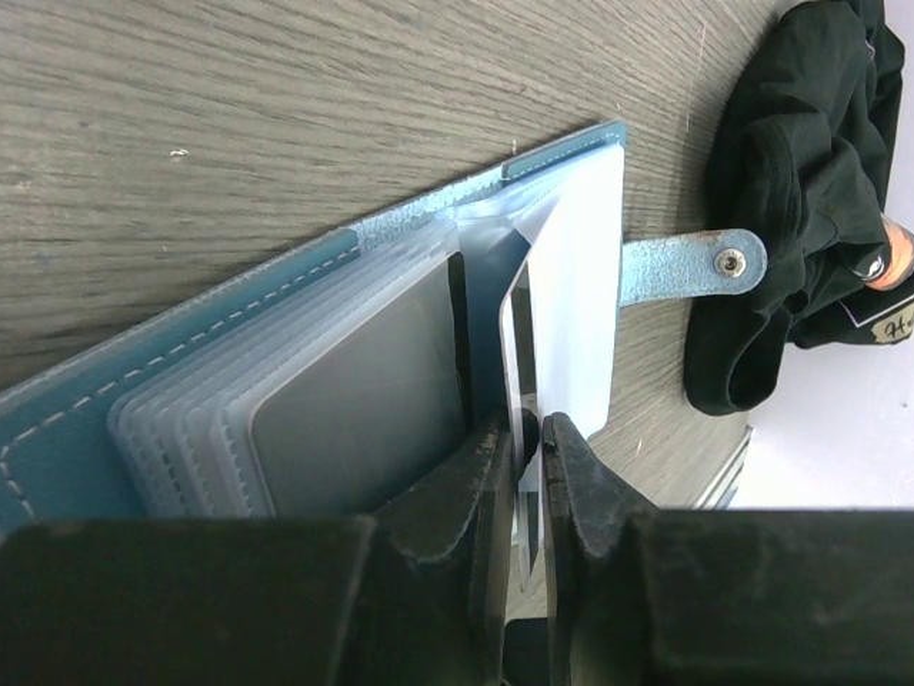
Aligning the TCP with the card holder near [43, 458] requires a shift to the left.
The flat matte grey card near [359, 415] is positioned to the gripper's left.
